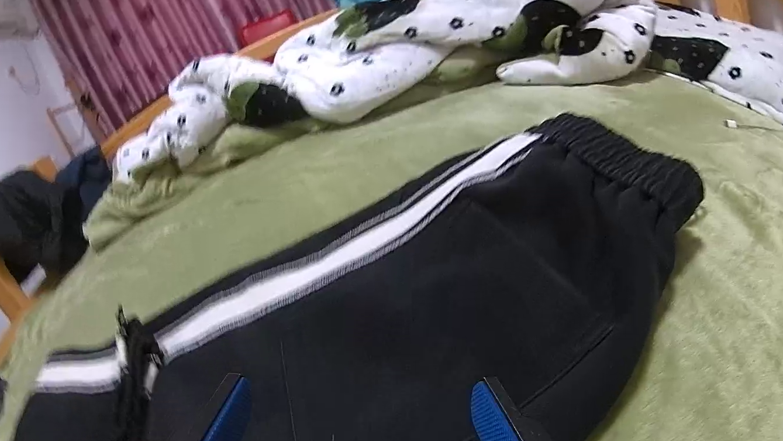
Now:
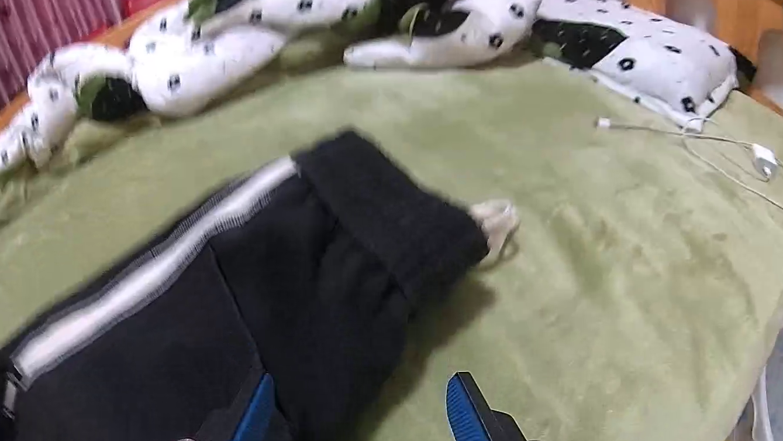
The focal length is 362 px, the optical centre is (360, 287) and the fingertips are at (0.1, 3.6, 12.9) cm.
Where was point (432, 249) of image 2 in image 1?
[678, 186]
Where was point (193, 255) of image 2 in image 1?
[442, 205]
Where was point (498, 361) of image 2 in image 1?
[719, 285]
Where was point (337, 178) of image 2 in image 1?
[584, 140]
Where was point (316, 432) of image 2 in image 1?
[633, 323]
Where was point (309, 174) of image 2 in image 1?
[556, 138]
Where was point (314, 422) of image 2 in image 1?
[628, 319]
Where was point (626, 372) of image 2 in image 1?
out of view
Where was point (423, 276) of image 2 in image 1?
[678, 204]
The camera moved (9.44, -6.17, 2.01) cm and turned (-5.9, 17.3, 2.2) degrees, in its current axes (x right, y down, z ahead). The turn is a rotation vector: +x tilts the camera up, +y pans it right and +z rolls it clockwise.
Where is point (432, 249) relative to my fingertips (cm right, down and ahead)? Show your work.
In image 1: (678, 186)
Lens distortion: too large to triangulate
Depth ≈ 15.7 cm
Right of the camera = (x - centre x) * depth / focal length = (432 - 360) * 15.7 / 362 = 3.1 cm
Down from the camera = (y - centre y) * depth / focal length = (249 - 287) * 15.7 / 362 = -1.6 cm
Offset = (right, down, depth) - fingertips = (3.1, -1.6, 15.7) - (0.1, 3.6, 12.9) = (3.0, -5.2, 2.8) cm
Between the fingers? no
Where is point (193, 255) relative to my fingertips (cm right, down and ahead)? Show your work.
In image 1: (442, 205)
Lens distortion: too large to triangulate
Depth ≈ 21.6 cm
Right of the camera ≈ -10.8 cm
Down from the camera ≈ -2.1 cm
Offset = (right, down, depth) - fingertips = (-10.8, -2.1, 21.6) - (0.1, 3.6, 12.9) = (-10.9, -5.7, 8.7) cm
Between the fingers? no
